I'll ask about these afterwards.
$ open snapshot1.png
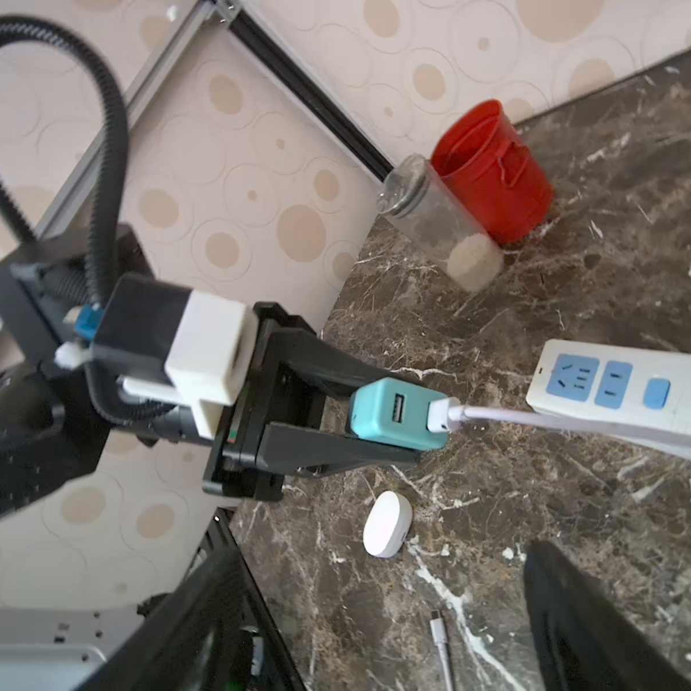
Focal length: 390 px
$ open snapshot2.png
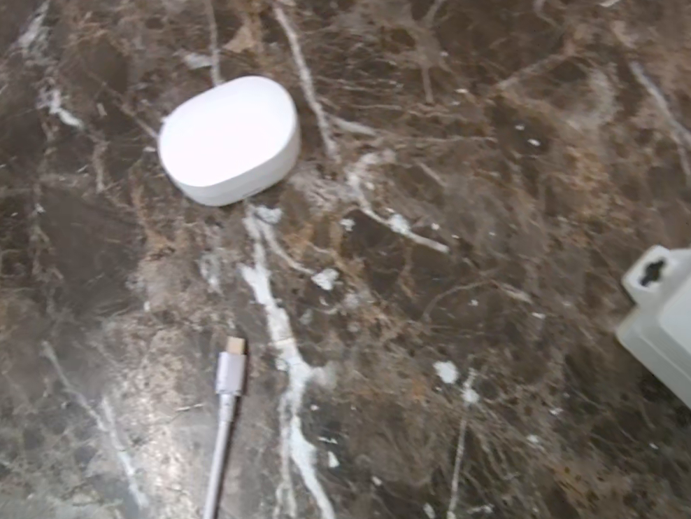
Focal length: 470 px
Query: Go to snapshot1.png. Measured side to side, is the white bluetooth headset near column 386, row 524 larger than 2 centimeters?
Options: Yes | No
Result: Yes
